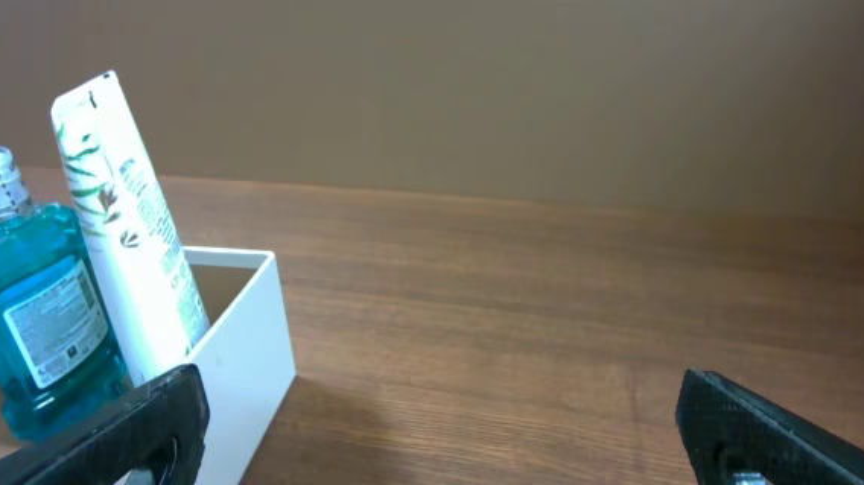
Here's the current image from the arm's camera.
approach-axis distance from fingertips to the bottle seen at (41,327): 0.15 m.
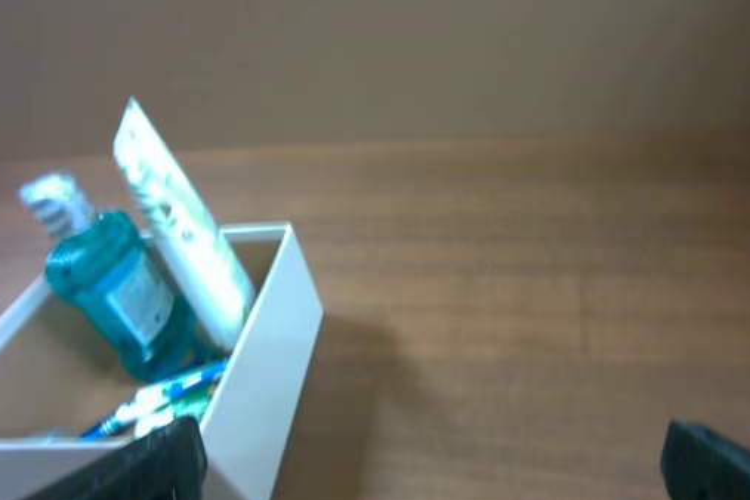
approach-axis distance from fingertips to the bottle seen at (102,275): 0.22 m.
